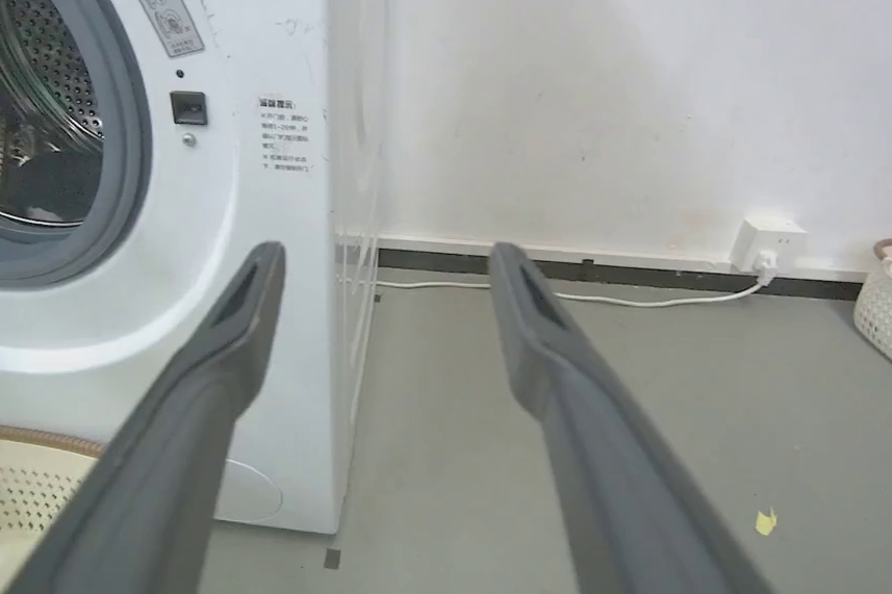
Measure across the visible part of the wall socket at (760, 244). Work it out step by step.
Real span ≈ 11.6 cm
Opposite edges: (734, 242), (804, 248)
Span in pixels = √((804 - 734)² + (248 - 242)²) = 70 px
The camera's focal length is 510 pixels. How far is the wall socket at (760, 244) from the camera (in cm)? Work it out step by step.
Depth = focal length × real span / span in pixels = 510 × 11.6 / 70 = 84.5 cm
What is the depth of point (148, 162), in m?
0.358
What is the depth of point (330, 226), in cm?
34.3
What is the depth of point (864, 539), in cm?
55.3
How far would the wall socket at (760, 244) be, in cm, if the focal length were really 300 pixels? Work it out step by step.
Depth = focal length × real span / span in pixels = 300 × 11.6 / 70 = 49.7 cm
